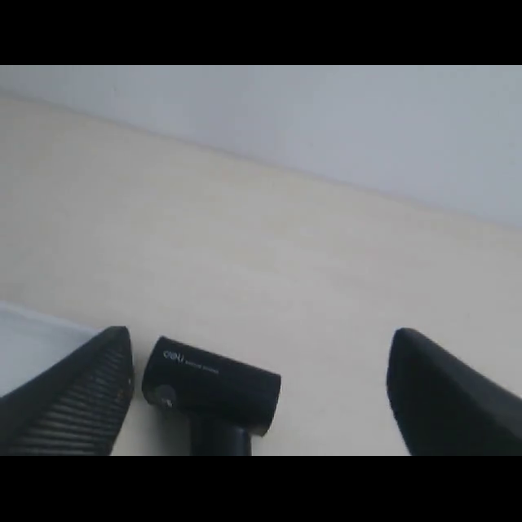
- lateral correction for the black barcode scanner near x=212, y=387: 3cm to the left
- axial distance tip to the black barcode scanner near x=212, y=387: 12cm
